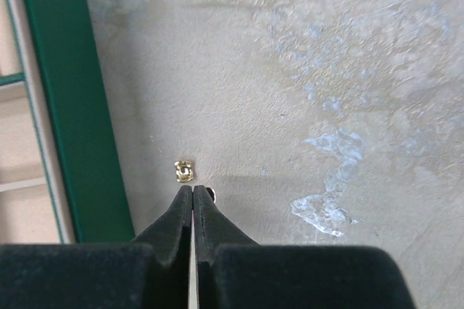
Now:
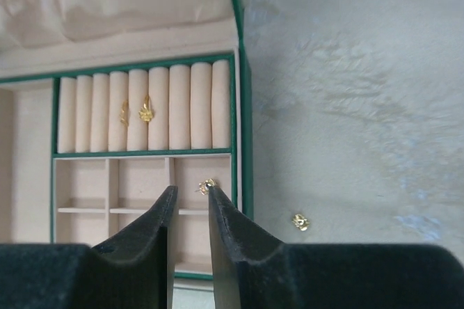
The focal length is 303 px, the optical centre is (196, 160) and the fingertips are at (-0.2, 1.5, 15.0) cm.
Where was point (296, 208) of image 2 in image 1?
[176, 153]
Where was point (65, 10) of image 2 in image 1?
out of view
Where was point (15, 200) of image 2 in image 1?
out of view
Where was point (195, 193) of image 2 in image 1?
[5, 156]
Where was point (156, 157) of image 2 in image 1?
out of view
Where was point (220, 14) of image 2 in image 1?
out of view
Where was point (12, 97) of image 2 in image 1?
out of view
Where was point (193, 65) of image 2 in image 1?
out of view
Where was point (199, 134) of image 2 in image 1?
out of view
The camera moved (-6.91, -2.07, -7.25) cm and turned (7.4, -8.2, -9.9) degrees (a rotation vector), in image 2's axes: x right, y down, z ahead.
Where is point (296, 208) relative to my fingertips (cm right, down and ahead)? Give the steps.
Same point in image 1: (176, 153)
Lens distortion: small
With the camera's turn undone = (176, 153) rotated by (-7.4, 8.2, 9.9) degrees = (217, 193)
Disparity in x = 217 - 296 = -79 px
Pixels from centre = 217 - 196 = 21 px
Depth = (focal length · move right - pixels from centre · move ahead) / disparity = (303 · (-6.91) - 21 · (-7.25)) / (-79) = (-2093.73 - (-152.25)) / (-79) = -1941.48 / (-79) = 24.6 cm
Right of the camera = (x - centre x) · depth / focal length = (296 - 196) · 24.6 / 303 = 8.1 cm
Down from the camera = (y - centre y) · depth / focal length = (208 - 160) · 24.6 / 303 = 3.9 cm
From the fingertips = (right, down, depth) - fingertips = (8.1, 3.9, 24.6) - (-0.2, 1.5, 15.0) = (8.3, 2.4, 9.6) cm
Between the fingers? no
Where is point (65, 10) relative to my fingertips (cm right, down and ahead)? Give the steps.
Same point in image 1: out of view, so can't triangulate
Depth by eye ≈ 20.4 cm
Right of the camera ≈ -8.9 cm
Down from the camera ≈ -10.3 cm
From the fingertips = (right, down, depth) - fingertips = (-8.9, -10.3, 20.4) - (-0.2, 1.5, 15.0) = (-8.7, -11.8, 5.4) cm
Between the fingers? no
